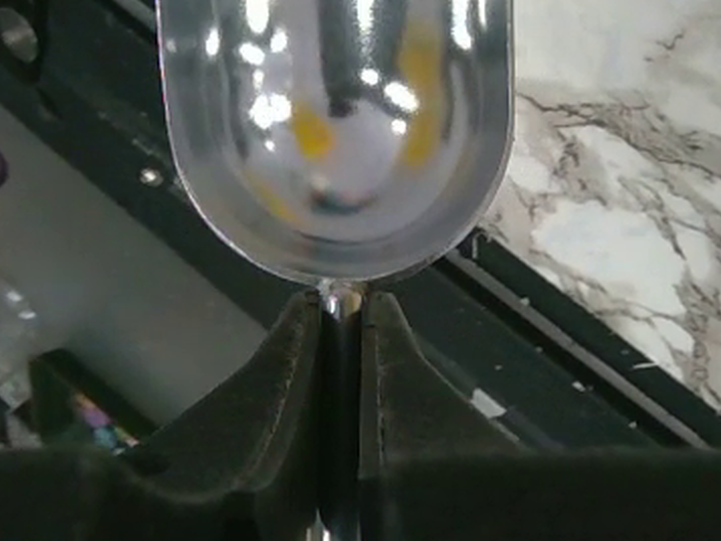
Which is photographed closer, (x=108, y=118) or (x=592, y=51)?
(x=592, y=51)

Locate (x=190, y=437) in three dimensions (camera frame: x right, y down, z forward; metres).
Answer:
(-0.017, 0.017, 0.083)

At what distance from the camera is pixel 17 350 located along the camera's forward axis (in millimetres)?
680

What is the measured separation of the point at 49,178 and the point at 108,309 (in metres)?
0.11

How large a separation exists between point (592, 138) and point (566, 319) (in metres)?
0.09

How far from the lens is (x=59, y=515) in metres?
0.03

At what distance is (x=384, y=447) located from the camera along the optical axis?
0.08 m

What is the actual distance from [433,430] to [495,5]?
0.243ft

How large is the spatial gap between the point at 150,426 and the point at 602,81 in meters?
0.49

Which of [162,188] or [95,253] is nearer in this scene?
[162,188]

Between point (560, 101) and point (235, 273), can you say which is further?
point (235, 273)

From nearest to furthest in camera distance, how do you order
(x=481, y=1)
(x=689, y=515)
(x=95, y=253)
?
(x=689, y=515)
(x=481, y=1)
(x=95, y=253)

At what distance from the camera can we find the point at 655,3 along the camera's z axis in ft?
0.71

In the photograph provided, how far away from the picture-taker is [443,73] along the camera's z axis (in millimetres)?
128

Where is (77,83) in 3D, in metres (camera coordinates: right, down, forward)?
(-0.148, -0.098, 0.411)

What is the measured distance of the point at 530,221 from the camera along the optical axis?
290 mm

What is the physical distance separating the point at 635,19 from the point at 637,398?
15.6 centimetres

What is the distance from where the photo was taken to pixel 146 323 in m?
0.53

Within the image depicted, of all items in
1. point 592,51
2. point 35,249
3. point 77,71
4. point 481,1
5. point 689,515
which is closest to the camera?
point 689,515

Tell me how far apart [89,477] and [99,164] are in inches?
17.16

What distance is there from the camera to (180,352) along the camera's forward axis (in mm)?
529

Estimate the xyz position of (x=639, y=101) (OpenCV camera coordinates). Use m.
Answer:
(0.085, -0.052, 0.237)

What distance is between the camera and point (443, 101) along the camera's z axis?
129 millimetres
